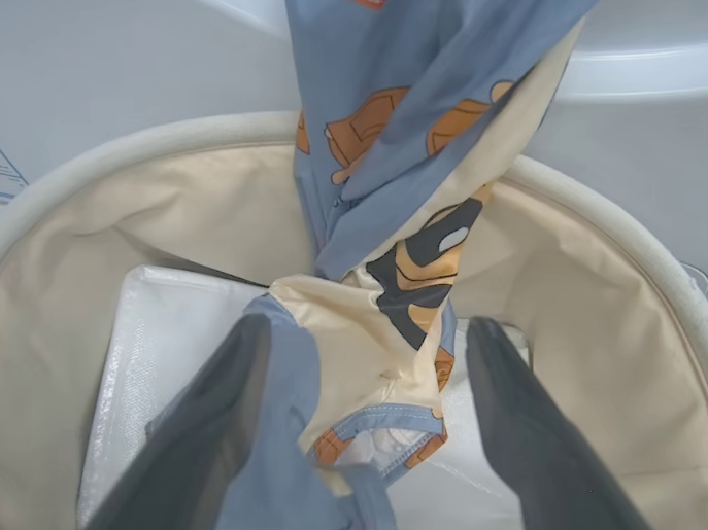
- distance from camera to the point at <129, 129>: 10.8 inches
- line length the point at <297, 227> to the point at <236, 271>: 1.8 inches
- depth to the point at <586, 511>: 2.4 inches
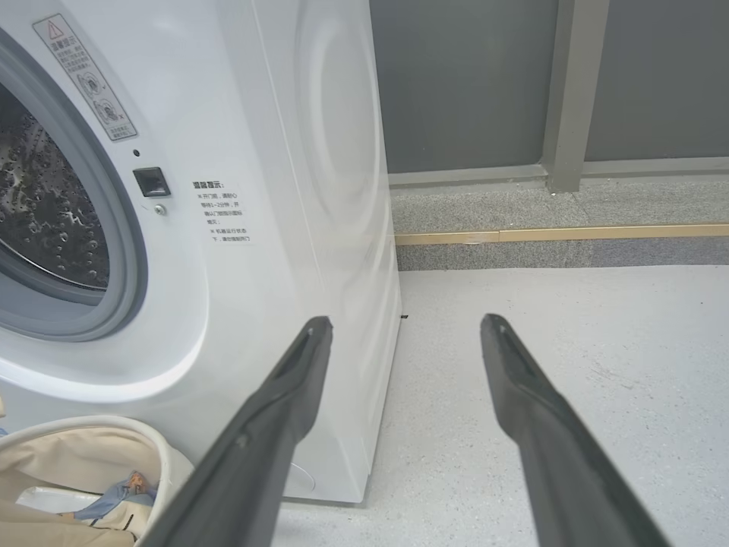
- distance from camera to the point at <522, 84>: 39.4 inches
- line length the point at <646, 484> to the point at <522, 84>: 38.6 inches
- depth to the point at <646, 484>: 18.6 inches
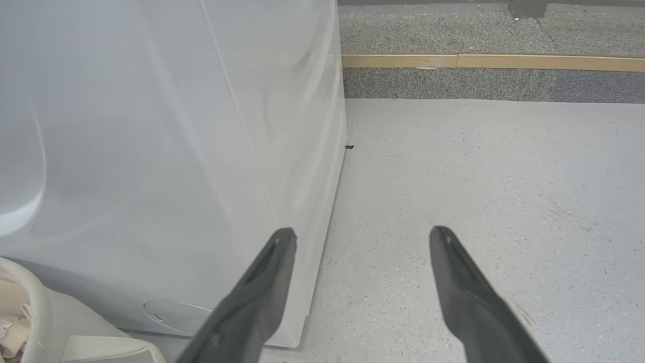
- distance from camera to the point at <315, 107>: 17.3 inches
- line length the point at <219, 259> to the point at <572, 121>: 31.7 inches
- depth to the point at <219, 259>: 10.7 inches
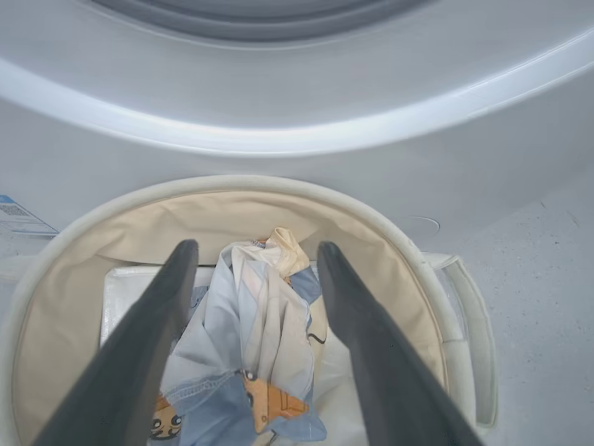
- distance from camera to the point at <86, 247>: 9.0 inches
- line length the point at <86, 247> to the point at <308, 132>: 7.8 inches
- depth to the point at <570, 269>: 20.6 inches
